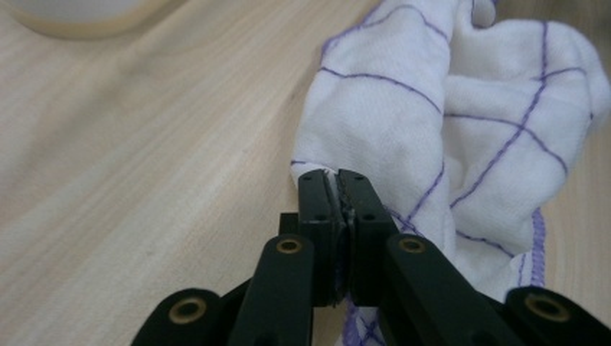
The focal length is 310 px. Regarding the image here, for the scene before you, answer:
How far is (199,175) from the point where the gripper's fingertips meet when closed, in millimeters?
53

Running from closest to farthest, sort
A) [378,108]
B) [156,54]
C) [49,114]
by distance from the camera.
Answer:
[378,108] → [49,114] → [156,54]

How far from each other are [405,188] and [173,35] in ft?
0.437

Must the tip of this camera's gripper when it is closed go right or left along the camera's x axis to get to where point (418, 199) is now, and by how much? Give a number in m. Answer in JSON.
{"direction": "right", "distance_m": 0.023}

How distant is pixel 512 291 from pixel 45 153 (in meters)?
0.150

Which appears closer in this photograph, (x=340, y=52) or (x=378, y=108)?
(x=378, y=108)

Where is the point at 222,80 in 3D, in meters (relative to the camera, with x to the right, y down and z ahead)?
(-0.039, -0.044, 0.147)

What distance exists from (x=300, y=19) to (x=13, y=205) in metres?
0.154

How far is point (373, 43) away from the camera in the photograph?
0.119 m

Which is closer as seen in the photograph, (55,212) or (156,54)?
(55,212)

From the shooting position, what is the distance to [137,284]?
103mm

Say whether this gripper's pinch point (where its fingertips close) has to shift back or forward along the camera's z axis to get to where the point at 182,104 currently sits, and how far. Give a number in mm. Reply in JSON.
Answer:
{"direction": "forward", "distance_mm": 23}

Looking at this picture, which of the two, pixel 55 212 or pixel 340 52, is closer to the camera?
pixel 55 212

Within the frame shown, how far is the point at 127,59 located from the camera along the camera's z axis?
0.141 metres

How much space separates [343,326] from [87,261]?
0.286 ft

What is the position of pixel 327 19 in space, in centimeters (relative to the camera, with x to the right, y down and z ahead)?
(1.3, -8.9, 18.0)

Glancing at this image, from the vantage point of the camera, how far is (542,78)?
0.120 m

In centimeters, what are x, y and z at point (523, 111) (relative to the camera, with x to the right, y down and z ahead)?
(7.8, -2.2, 11.1)

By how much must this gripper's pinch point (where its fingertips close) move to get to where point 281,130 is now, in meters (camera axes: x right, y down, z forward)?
(-0.020, -0.027, 0.027)

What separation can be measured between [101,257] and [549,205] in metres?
0.195

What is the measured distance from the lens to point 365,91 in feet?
0.343

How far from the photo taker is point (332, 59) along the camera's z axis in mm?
129

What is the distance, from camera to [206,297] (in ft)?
0.190

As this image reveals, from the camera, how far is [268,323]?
0.049 metres

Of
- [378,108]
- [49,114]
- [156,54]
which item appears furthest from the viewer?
[156,54]

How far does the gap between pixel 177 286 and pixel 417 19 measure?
0.426 ft

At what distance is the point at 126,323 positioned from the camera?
0.320 feet
